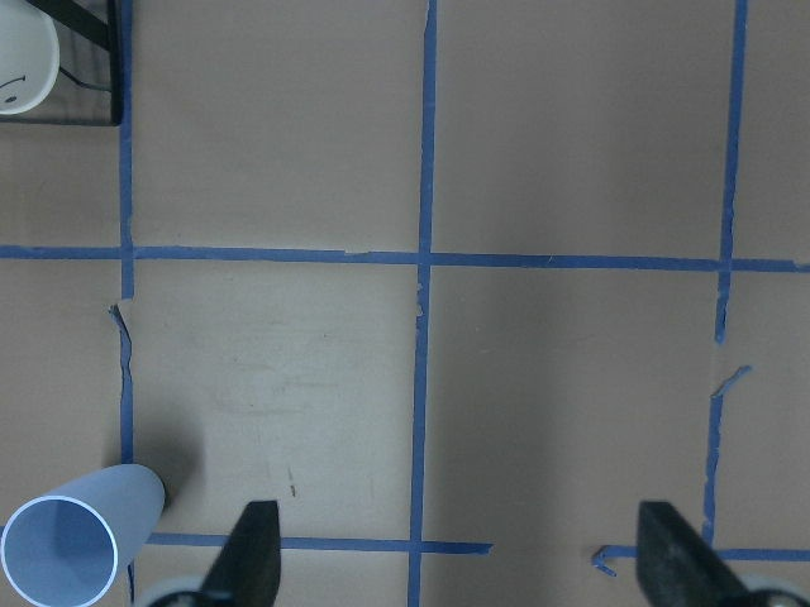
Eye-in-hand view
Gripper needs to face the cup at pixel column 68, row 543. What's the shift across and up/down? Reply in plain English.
26.7 cm to the left and 14.9 cm down, then it's aligned.

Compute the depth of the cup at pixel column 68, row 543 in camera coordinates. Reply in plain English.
Somewhere near 43.7 cm.

